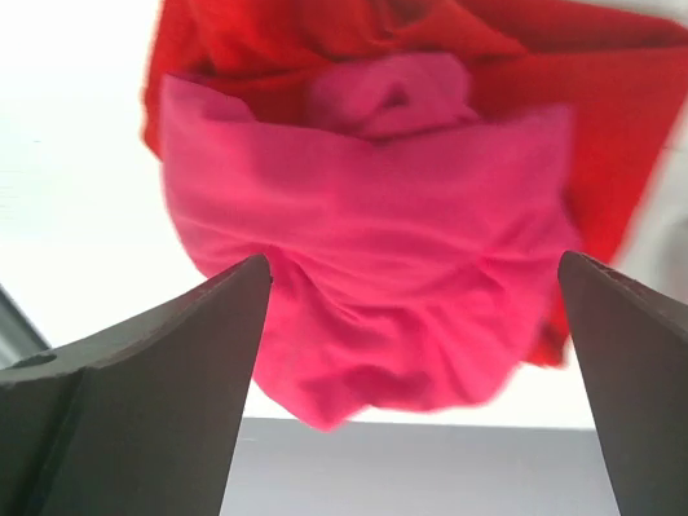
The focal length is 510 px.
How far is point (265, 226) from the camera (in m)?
0.220
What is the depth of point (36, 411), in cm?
6.1
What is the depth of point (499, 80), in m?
0.216
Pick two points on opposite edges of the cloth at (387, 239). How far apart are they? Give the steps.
Real span ≈ 18.0 cm
Opposite edges: (192, 259), (568, 222)
Span in pixels = √((568 − 192)² + (259 − 222)²) = 378 px
